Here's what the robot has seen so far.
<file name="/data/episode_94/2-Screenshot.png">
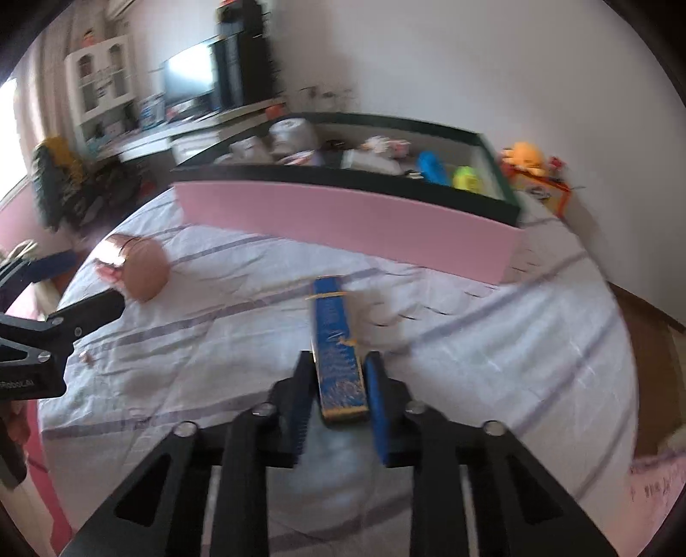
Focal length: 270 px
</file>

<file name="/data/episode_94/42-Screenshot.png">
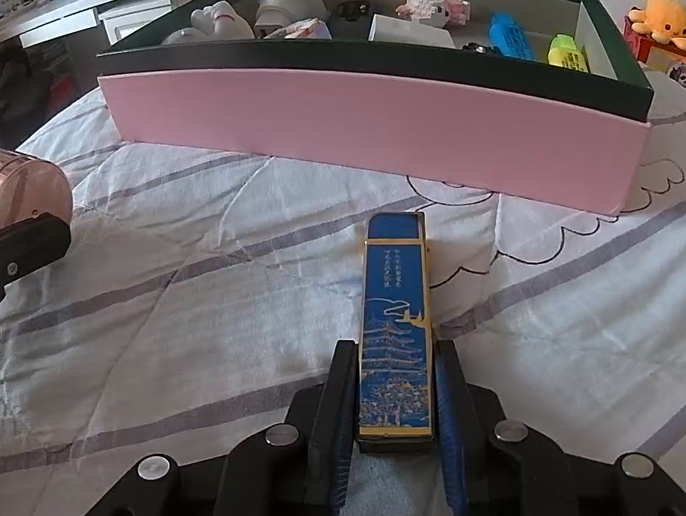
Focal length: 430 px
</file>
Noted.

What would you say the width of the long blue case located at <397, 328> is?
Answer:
approximately 1.8 centimetres
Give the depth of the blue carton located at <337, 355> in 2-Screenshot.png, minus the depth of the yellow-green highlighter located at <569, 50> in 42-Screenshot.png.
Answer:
-12.9 centimetres
